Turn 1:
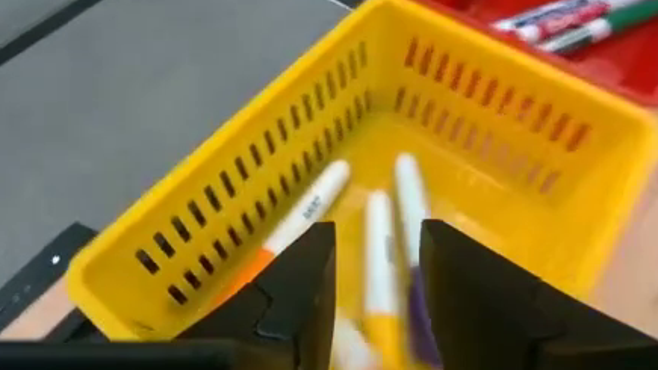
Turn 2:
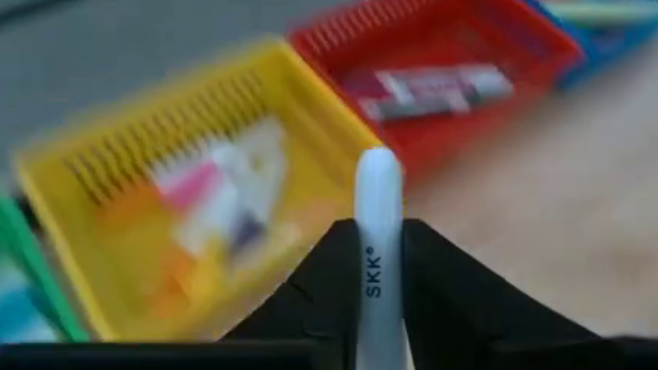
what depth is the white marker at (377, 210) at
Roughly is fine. about 4 in
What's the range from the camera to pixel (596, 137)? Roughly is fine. about 13 in
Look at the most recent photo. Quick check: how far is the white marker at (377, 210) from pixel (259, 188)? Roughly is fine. about 8 in
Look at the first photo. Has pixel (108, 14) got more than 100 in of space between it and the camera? no
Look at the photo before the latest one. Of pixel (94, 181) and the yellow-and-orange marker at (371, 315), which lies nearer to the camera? the yellow-and-orange marker at (371, 315)
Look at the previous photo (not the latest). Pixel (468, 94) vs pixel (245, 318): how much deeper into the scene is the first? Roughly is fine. about 5 in
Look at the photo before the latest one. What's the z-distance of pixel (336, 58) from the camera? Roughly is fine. about 7 in
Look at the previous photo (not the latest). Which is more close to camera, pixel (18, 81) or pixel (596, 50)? pixel (596, 50)
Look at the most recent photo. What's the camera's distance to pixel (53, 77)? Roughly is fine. about 56 in
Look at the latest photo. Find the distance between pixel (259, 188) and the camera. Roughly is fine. about 11 in
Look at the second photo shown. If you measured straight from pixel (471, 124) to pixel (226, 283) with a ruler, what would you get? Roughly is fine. about 6 in
